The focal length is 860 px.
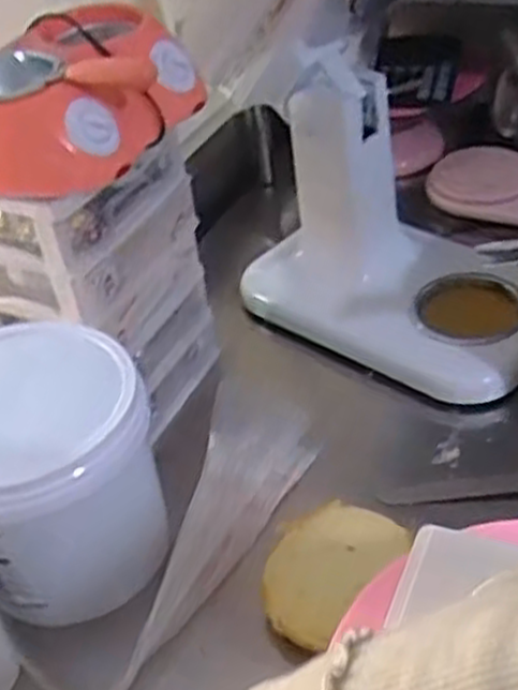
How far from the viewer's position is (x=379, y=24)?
44.10 inches

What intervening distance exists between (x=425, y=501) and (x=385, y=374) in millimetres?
179

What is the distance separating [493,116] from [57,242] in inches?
29.34

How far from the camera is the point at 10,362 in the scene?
0.724 metres

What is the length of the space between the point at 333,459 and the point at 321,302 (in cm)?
19.3

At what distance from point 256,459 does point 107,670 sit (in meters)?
0.240

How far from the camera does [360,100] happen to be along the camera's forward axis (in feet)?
2.984

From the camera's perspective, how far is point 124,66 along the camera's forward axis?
2.406 feet

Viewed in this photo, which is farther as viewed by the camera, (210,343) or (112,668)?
(210,343)

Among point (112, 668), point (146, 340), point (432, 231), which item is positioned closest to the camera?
point (112, 668)

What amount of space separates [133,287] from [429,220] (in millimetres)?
449

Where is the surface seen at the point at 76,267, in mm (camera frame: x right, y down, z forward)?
(-157, -66, 761)

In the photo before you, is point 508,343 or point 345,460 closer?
point 508,343

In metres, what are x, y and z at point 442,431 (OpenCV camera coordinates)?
(0.194, 0.092, 0.900)

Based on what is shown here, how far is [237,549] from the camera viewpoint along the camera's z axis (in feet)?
2.553

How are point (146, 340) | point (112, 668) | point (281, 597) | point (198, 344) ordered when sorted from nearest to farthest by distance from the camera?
1. point (281, 597)
2. point (112, 668)
3. point (146, 340)
4. point (198, 344)

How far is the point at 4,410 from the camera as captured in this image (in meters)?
0.687

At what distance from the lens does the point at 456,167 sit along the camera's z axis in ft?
3.751

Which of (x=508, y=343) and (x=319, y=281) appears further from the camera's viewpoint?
(x=319, y=281)

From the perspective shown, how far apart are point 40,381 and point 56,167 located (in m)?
0.177

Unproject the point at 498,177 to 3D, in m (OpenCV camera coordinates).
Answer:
(0.315, -0.220, 1.138)

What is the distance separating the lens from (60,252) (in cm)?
74.4

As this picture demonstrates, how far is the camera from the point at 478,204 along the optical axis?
3.677ft
